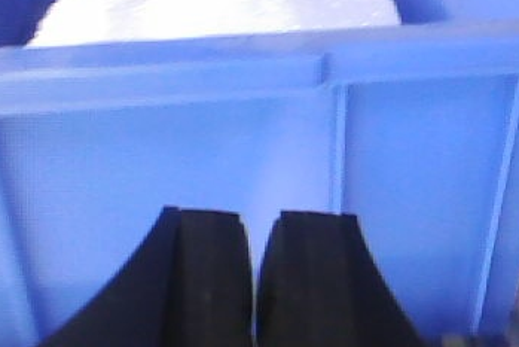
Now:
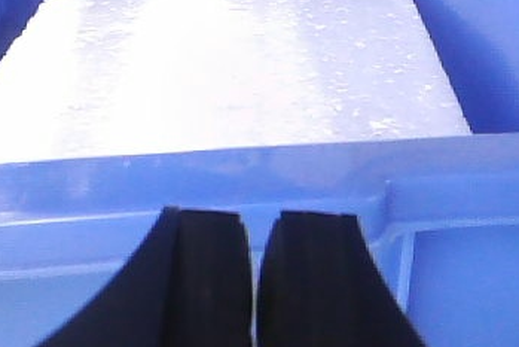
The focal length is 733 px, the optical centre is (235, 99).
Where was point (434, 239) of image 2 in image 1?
[361, 90]
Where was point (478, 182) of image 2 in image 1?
[381, 50]
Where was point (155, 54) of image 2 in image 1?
[169, 14]
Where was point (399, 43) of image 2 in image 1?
[367, 5]
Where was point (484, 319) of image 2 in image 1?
[399, 161]
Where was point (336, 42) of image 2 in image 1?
[317, 4]
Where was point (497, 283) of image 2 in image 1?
[405, 133]
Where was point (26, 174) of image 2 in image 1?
[98, 48]
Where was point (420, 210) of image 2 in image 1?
[345, 69]
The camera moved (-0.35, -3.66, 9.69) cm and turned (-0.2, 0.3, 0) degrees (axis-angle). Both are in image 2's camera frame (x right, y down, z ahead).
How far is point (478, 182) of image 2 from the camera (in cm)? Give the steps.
In image 1: (381, 50)
Lens distortion: small
Corrected for the turn = (381, 50) rotated by (0.2, -0.3, 0) degrees = (377, 47)
Disparity in y = 47 - 182 = -135 px
Pixels from centre = 47 - 99 = -52 px
Depth = (focal length · move down - pixels from centre · move ahead) / disparity = (733 · (-3.66) - (-52) · 9.69) / (-135) = (-2682.78 - (-503.88)) / (-135) = -2178.9 / (-135) = 16.1 cm
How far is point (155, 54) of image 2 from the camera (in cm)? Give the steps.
In image 1: (169, 14)
Lens distortion: small
Corrected for the turn = (169, 14) rotated by (0.2, -0.3, 0) degrees = (165, 11)
Disparity in y = 11 - 54 = -43 px
Pixels from centre = 11 - 99 = -88 px
Depth = (focal length · move down - pixels from centre · move ahead) / disparity = (733 · (-3.66) - (-88) · 9.69) / (-43) = (-2682.78 - (-852.72)) / (-43) = -1830.06 / (-43) = 42.6 cm
